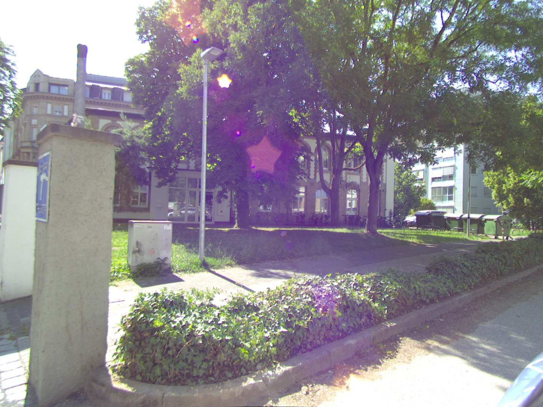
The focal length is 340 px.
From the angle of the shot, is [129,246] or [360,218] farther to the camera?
[360,218]

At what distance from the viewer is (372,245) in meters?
12.0

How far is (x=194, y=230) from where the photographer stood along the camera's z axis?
16.6 meters

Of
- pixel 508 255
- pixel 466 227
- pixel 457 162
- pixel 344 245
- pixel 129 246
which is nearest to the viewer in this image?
pixel 129 246

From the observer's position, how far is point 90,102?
9.00 ft

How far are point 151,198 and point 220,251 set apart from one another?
16.1 meters

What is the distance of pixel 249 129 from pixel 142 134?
36.9 feet

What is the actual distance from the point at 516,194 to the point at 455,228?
17.4m

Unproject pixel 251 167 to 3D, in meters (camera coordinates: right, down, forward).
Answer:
(-0.78, -1.37, 13.14)

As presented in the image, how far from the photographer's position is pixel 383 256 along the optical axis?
9.52m

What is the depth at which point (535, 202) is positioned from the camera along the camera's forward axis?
33.6 meters

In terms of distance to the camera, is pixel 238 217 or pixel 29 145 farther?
pixel 29 145

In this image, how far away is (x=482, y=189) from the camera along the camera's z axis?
51.3 meters

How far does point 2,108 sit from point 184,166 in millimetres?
15432

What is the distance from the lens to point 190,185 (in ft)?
85.0

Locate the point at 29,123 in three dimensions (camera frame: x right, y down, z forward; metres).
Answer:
(-34.36, -10.93, 47.27)

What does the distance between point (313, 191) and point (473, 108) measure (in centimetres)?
2115

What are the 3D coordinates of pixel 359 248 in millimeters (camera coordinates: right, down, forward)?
(2881, 1434, 11148)

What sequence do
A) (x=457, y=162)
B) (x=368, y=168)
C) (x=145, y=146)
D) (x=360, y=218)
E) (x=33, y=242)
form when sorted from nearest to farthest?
(x=33, y=242), (x=368, y=168), (x=145, y=146), (x=360, y=218), (x=457, y=162)

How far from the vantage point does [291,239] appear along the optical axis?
12.7m

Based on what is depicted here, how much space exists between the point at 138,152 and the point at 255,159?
1095 centimetres

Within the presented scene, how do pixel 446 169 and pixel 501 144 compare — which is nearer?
pixel 501 144

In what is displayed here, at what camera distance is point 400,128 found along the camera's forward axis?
27.8ft
